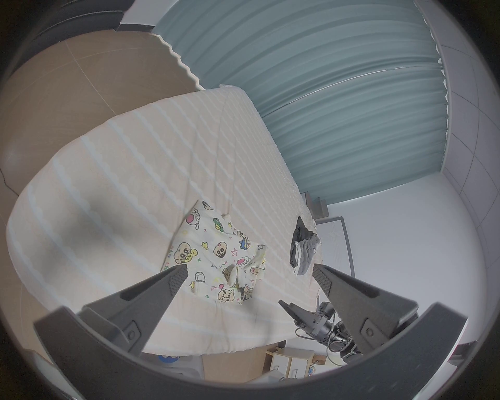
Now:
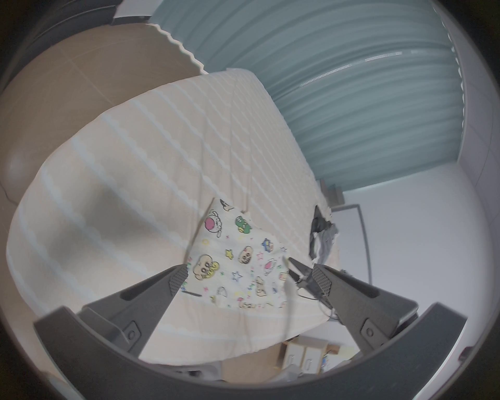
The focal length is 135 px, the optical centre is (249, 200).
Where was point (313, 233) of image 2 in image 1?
[295, 243]
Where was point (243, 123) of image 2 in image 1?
[230, 138]
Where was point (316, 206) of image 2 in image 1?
[299, 217]
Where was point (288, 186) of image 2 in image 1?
[269, 197]
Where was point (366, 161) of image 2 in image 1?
[348, 175]
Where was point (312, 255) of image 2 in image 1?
[293, 262]
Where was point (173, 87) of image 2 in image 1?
[170, 103]
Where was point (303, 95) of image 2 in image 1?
[290, 113]
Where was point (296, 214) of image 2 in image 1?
[277, 222]
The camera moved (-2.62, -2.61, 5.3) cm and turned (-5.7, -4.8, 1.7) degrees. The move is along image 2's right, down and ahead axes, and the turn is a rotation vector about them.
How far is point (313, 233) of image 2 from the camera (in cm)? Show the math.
Match in image 1: (295, 243)
Lens distortion: small
Without the rotation = (295, 243) rotated by (5.7, 4.8, -1.7) degrees = (308, 228)
Disparity in x = 308 − 313 = -5 px, too small to triangulate
Estimated depth ≈ 83.8 cm
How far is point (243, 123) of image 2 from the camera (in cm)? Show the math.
Match in image 1: (230, 138)
Lens distortion: too large to triangulate
Estimated depth ≈ 50.9 cm
